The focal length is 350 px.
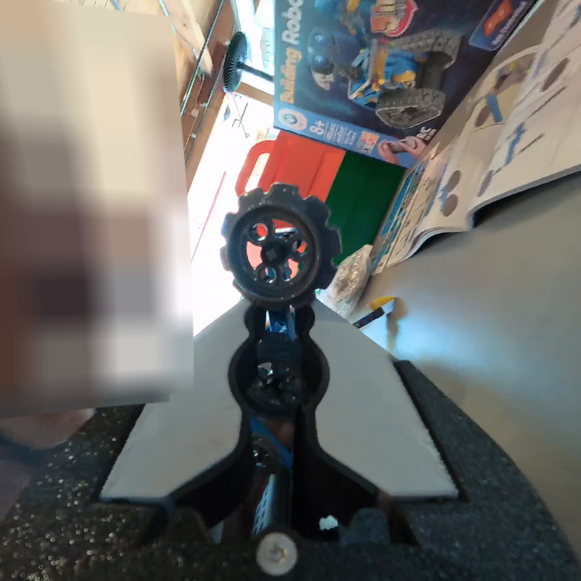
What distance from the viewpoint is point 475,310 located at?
183 mm

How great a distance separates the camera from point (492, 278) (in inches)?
7.10

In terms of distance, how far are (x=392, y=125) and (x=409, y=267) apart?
0.835ft

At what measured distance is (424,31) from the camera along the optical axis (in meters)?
0.366

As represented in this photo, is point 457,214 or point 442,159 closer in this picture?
point 457,214

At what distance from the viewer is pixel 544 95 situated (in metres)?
0.189

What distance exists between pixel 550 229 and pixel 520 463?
3.81 inches

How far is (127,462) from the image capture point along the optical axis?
0.065m

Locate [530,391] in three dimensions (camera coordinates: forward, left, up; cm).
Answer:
(12.0, -8.2, -3.5)

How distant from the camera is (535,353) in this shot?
12.7 centimetres

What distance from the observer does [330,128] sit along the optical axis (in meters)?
0.543

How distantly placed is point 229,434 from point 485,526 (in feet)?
0.159

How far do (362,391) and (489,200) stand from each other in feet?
0.520

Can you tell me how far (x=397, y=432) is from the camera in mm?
72

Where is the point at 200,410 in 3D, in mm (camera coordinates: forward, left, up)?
(77, 20, -27)

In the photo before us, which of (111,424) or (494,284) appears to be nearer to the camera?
(111,424)

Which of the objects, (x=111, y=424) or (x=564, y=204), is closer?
(x=111, y=424)

